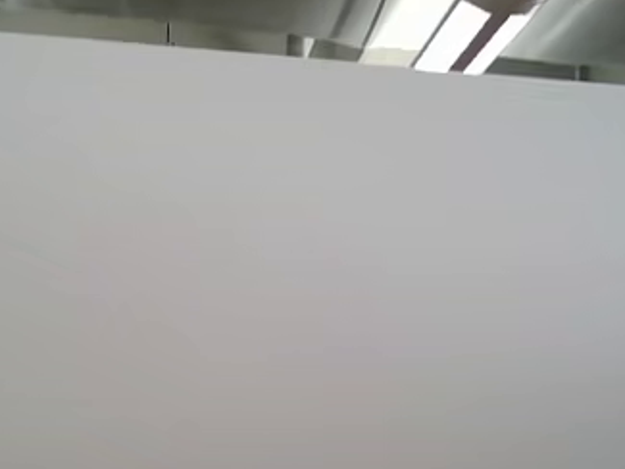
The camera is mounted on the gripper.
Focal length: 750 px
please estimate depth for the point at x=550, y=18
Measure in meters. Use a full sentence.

The point at x=550, y=18 lies at roughly 2.643 m from the camera.

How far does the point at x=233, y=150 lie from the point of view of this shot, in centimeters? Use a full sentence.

From the lens, the point at x=233, y=150 is about 41.9 cm away.

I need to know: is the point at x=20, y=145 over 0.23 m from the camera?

Yes

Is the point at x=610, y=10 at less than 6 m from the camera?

Yes

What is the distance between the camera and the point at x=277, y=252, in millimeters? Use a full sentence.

The camera sees the point at x=277, y=252 at a depth of 418 mm.

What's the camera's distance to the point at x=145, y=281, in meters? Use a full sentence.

Relative to the camera, the point at x=145, y=281 sits at a depth of 0.400 m.

